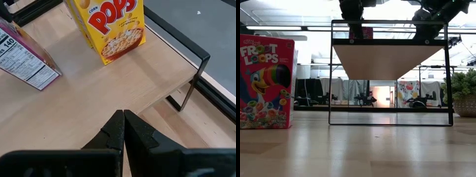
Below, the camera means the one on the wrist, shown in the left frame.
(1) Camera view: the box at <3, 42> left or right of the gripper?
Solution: left
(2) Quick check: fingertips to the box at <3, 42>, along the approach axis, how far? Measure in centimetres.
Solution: 7.6
